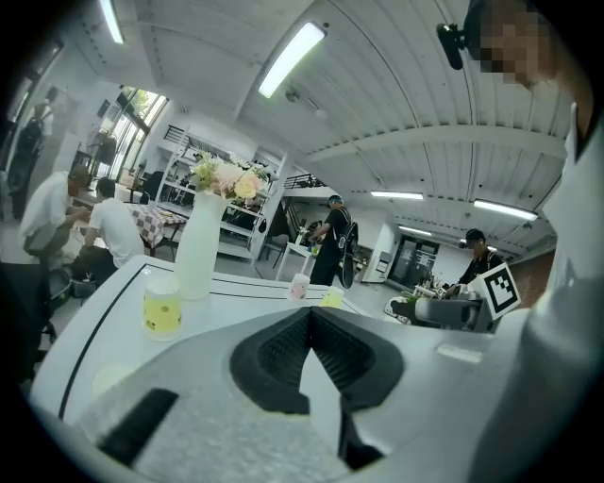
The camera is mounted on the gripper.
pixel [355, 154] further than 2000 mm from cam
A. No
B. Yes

B. Yes

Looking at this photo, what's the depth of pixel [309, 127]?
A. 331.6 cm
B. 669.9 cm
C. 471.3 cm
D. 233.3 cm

D. 233.3 cm

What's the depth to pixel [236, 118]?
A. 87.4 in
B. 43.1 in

A. 87.4 in

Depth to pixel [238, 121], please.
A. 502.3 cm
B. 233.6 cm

B. 233.6 cm

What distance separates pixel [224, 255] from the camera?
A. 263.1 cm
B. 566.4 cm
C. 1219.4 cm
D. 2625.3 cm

A. 263.1 cm

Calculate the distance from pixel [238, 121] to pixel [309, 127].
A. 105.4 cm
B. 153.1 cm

B. 153.1 cm

